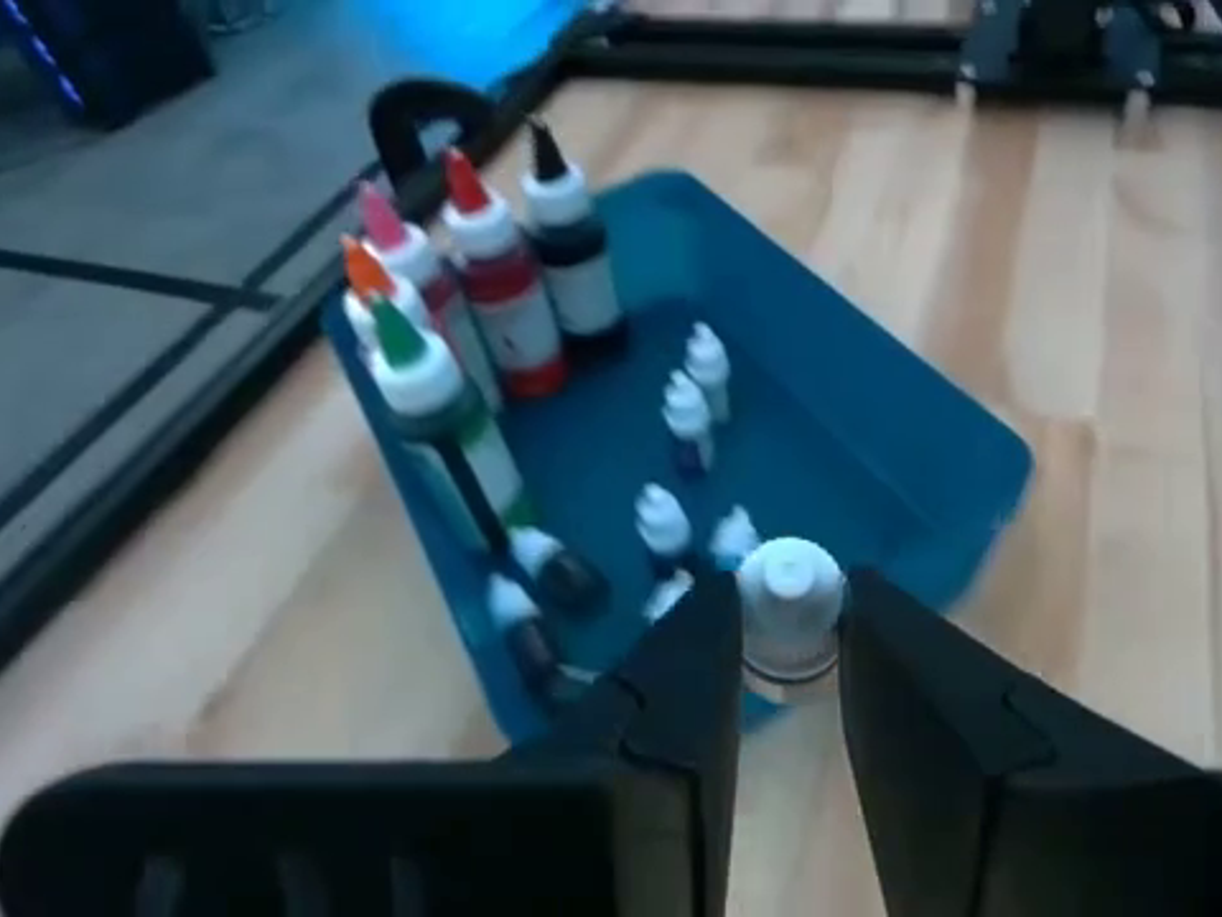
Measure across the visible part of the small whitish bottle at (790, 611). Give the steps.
True size ~ 2.0 cm
Endpoints: (790, 538), (790, 683)
Size in the image = 683 - 538 = 145 px
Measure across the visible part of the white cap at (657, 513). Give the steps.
True size ~ 2.6 cm
Endpoints: (644, 487), (676, 550)
Size in the image = sqrt((676 - 644)**2 + (550 - 487)**2) = 71 px
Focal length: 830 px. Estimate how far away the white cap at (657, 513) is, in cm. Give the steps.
Depth = focal length * true size / size in the image = 830 * 2.6 / 71 = 30.4 cm
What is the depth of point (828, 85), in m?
0.591
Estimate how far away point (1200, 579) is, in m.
0.305
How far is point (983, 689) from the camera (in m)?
0.071
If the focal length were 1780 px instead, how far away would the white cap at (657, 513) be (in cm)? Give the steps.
Depth = focal length * true size / size in the image = 1780 * 2.6 / 71 = 65.2 cm
